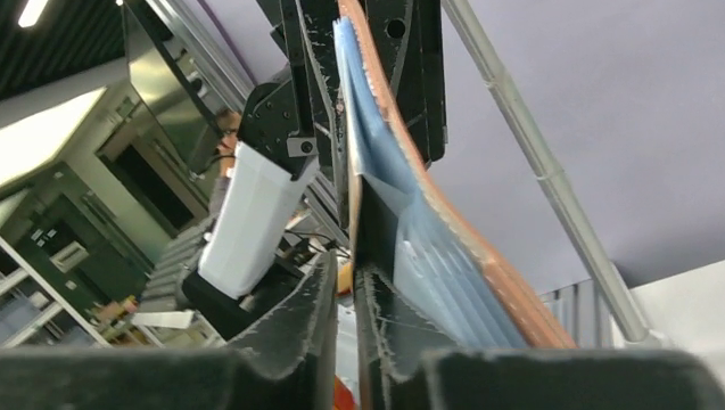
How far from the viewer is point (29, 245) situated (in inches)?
172.08

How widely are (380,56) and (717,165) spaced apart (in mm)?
559

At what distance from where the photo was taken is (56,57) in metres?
3.766

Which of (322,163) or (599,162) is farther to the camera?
(599,162)

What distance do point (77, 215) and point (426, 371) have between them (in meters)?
5.351

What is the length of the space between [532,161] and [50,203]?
5104 millimetres

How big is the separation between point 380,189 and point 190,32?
68.4cm

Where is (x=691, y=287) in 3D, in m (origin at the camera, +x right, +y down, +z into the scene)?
(0.387, 0.097, 0.585)

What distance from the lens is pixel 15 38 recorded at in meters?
3.177

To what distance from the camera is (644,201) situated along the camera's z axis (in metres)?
0.629

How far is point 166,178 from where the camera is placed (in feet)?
16.655

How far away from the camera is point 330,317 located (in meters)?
0.093

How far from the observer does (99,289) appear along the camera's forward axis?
4628mm

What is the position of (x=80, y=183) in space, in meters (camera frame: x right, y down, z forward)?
(-2.741, -0.204, 4.687)

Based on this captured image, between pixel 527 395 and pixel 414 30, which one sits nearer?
pixel 527 395

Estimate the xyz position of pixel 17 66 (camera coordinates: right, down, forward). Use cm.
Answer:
(-250.6, -100.5, 348.2)

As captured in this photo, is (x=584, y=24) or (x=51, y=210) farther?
(x=51, y=210)

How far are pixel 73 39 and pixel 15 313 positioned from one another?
2079 mm

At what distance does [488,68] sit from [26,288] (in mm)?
3711

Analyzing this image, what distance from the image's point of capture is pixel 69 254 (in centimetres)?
454.3

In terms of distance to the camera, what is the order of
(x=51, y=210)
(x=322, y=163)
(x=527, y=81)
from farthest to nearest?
(x=51, y=210), (x=527, y=81), (x=322, y=163)

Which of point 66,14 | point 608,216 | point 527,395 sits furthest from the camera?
point 66,14

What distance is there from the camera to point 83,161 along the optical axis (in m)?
4.726
